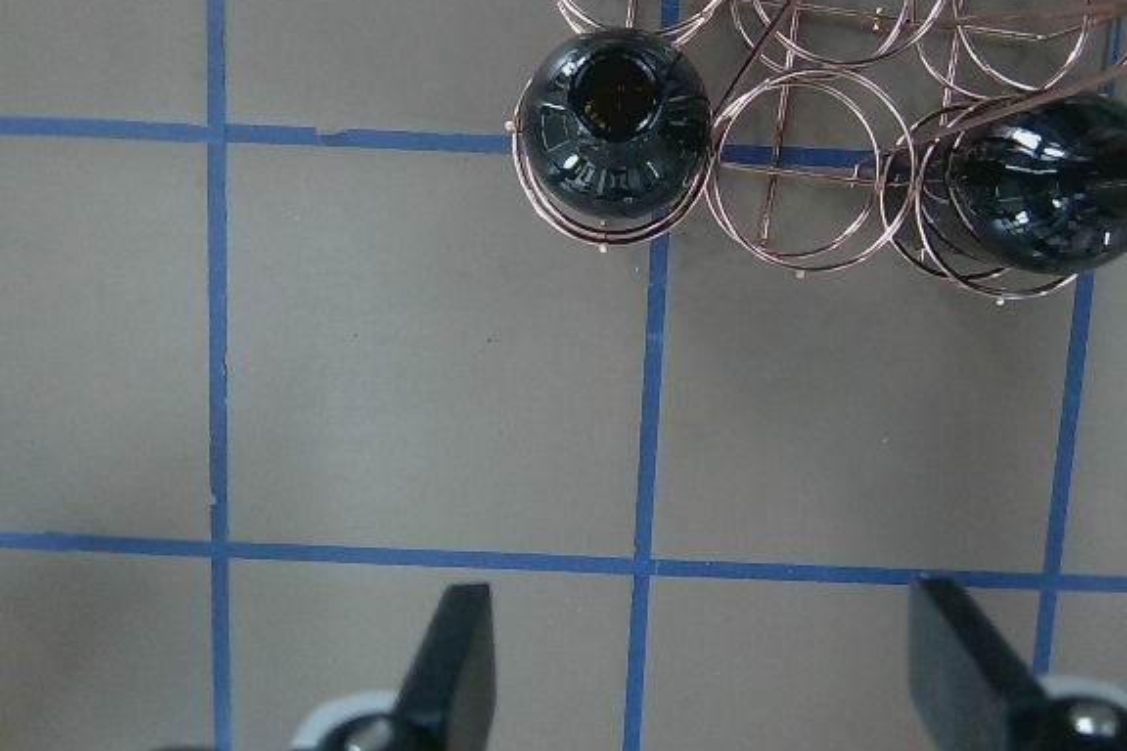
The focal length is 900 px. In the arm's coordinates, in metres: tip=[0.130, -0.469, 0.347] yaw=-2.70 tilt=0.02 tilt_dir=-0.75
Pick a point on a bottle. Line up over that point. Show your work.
Bottle: at (615, 118)
Spot straight below the gripper: (658, 341)
Gap right in the image ≈ -0.015 m
Gap up in the image ≈ 0.097 m
Image right, in the arm's axes = (cos(yaw), sin(yaw)) = (cos(-2.70), sin(-2.70)) = (-0.904, -0.427)
Image up, in the arm's axes = (-sin(yaw), cos(yaw)) = (0.427, -0.904)
Move = gap right × image right + gap up × image up = -0.015 × (-0.904, -0.427) + 0.097 × (0.427, -0.904) = (0.055, -0.081) m
Target = tip + move = (0.130, -0.469) + (0.055, -0.081) = (0.185, -0.550) m
Distance to move = √(0.055² + (-0.081)²) = 0.098 m
Lined up before moving (within 0.02 m)? 0.098 ≥ 0.02, so no
